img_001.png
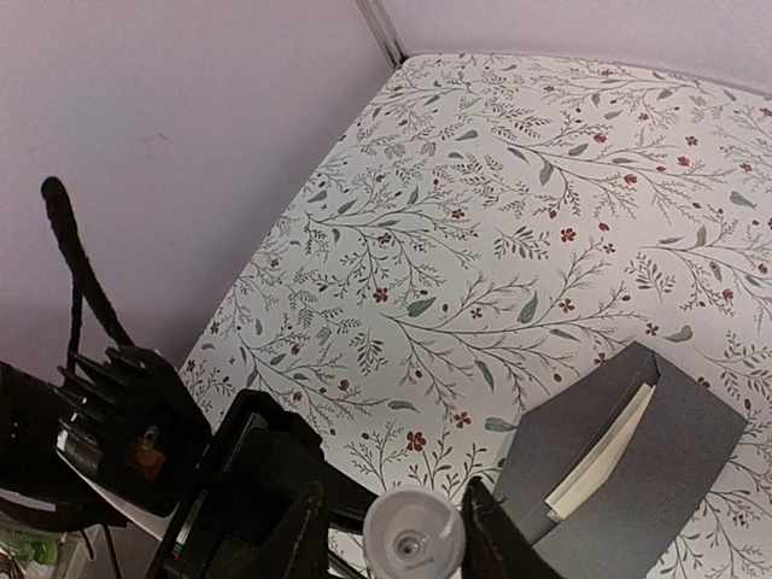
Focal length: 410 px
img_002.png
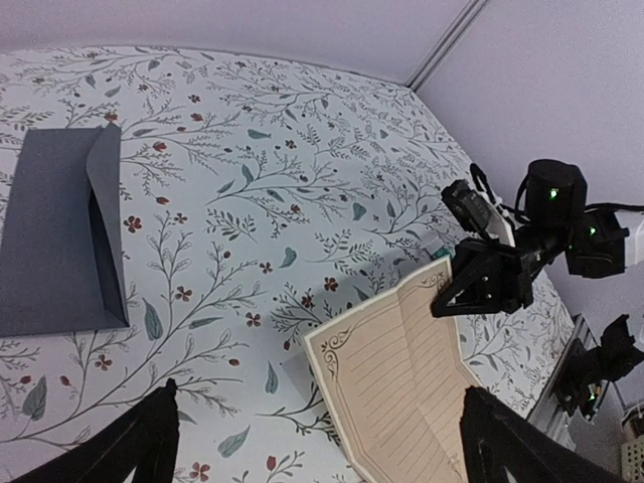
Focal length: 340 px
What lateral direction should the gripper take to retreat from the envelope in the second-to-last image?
Left
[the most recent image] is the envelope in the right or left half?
Left
